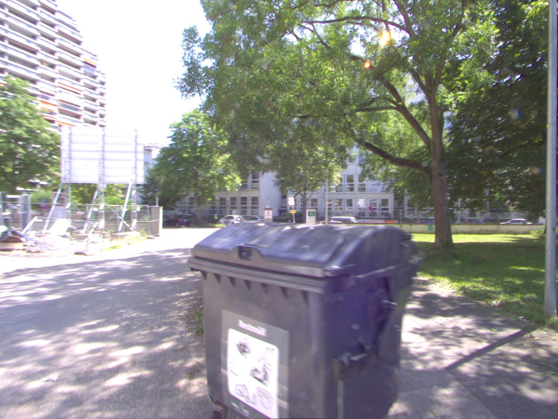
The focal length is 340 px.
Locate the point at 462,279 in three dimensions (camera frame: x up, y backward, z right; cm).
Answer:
(-136, -673, 372)

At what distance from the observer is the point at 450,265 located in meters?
8.77

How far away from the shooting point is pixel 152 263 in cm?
1111

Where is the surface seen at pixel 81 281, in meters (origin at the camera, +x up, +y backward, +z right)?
(-1.62, -8.22, -4.61)

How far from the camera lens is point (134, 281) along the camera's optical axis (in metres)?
8.13

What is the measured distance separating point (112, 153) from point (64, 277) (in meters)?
15.9

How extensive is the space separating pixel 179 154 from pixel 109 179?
17.6m

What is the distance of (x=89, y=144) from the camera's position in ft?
75.2

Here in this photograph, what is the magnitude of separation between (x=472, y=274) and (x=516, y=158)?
855cm

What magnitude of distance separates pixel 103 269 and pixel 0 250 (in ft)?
23.3

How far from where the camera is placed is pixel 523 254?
35.5 feet

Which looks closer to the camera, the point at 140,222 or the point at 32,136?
the point at 140,222

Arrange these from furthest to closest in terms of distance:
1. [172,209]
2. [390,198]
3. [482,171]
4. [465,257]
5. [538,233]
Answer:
1. [390,198]
2. [172,209]
3. [538,233]
4. [482,171]
5. [465,257]

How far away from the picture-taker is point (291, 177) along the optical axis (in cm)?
1832

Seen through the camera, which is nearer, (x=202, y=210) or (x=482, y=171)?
(x=482, y=171)

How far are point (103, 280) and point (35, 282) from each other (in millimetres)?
1514

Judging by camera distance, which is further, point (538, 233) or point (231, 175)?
point (231, 175)

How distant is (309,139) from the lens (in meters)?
10.0

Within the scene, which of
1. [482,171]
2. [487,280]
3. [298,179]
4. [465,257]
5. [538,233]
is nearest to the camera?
[487,280]

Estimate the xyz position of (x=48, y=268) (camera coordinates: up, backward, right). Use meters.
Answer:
(-1.69, -10.57, -6.88)

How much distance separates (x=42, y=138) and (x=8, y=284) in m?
22.7

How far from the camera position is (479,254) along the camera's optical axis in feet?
33.7

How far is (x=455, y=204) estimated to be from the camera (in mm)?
14087
